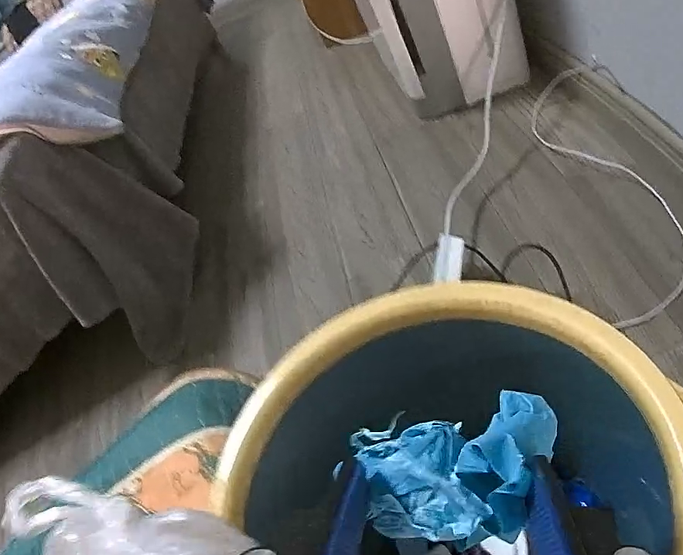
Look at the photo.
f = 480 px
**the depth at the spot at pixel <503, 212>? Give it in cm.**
64.1

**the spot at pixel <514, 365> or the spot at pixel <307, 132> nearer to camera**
spot at pixel <514, 365>

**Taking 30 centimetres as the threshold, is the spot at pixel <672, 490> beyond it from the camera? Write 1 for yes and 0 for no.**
0

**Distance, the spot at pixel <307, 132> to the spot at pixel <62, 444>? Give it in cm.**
82.6

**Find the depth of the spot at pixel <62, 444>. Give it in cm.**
79.8

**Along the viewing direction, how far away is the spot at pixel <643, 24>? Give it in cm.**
46.4

